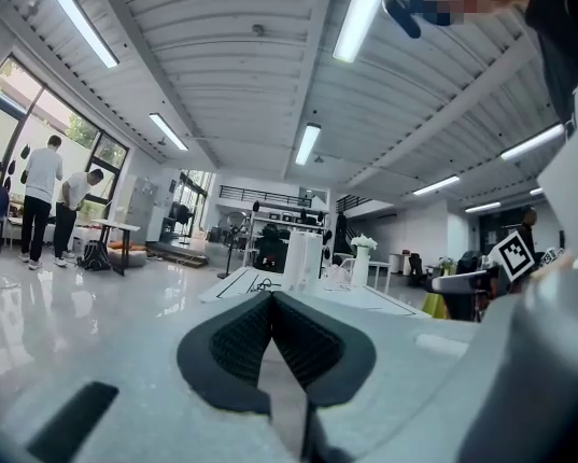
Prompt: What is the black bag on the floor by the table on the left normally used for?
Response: It is used for carrying personal belongings.

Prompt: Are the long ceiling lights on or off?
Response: They are on.

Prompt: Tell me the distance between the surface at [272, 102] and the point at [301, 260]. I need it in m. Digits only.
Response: 2.39

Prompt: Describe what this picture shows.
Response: A wide-angle view from a gripper with dark jaws shows a bright indoor workspace with a shiny floor, a white table holding a white vase of flowers, and people standing near the windows on the left.

